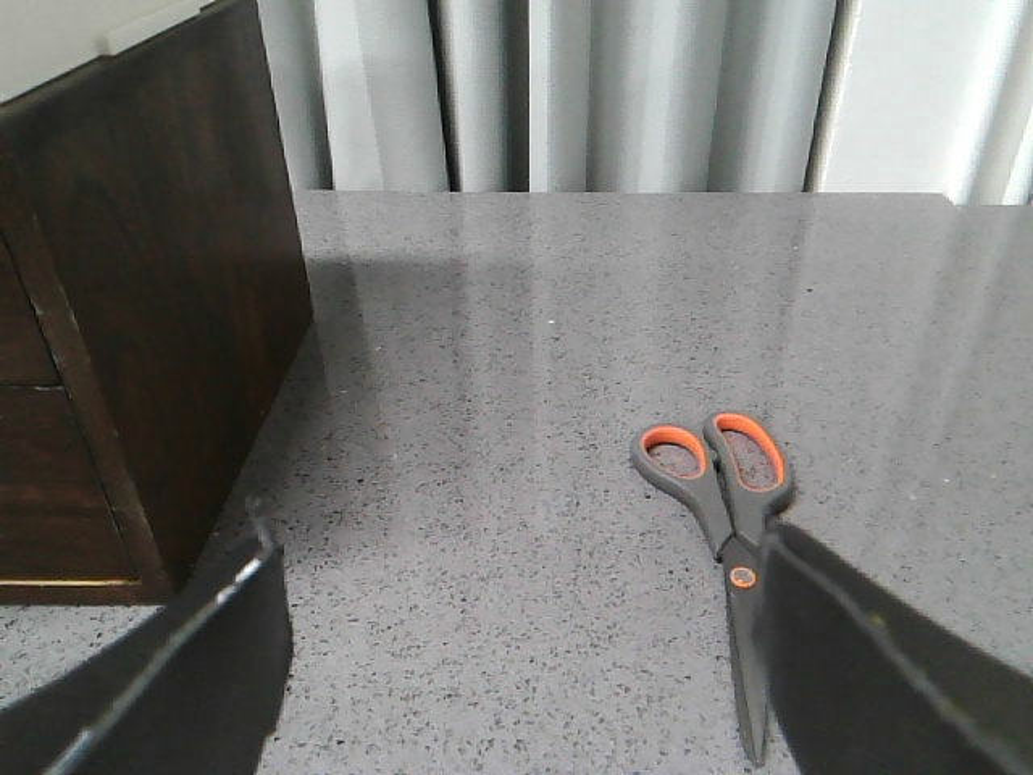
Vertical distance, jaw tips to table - 7.1 inches
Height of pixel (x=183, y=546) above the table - 0.7 inches
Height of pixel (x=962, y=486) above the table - 0.0 inches
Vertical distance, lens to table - 10.7 inches
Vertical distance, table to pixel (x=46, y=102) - 8.1 inches
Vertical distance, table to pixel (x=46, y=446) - 3.5 inches
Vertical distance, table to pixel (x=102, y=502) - 2.4 inches
